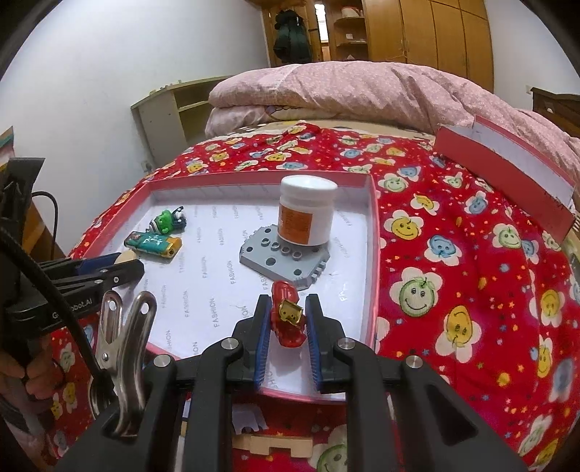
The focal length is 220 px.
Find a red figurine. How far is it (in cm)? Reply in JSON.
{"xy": [287, 316], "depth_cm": 10.7}
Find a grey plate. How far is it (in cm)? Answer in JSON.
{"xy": [283, 260], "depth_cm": 16.0}
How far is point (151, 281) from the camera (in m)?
0.172
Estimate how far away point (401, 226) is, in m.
0.182
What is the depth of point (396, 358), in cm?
11.0
